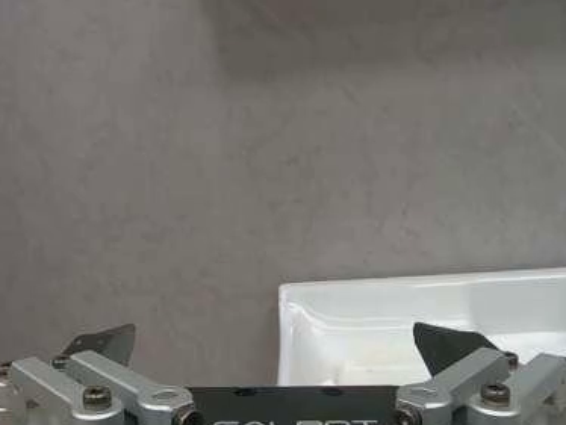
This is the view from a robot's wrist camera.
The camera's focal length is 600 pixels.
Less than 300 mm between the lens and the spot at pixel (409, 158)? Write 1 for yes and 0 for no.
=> 0
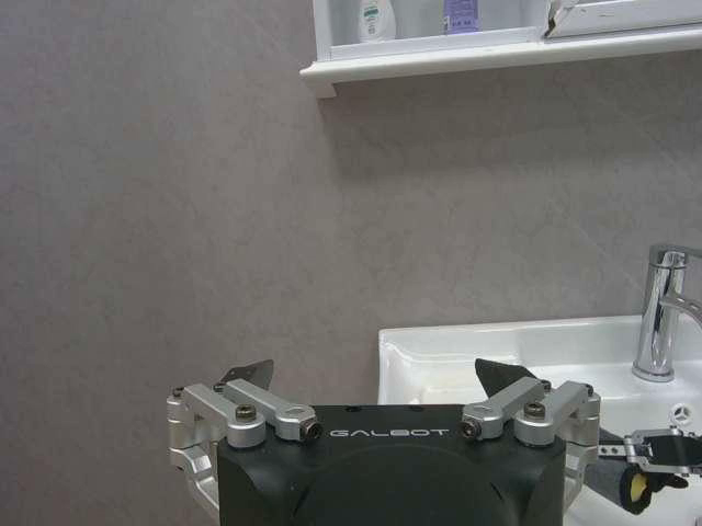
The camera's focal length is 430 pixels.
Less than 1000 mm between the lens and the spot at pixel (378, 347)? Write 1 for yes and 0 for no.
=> 1
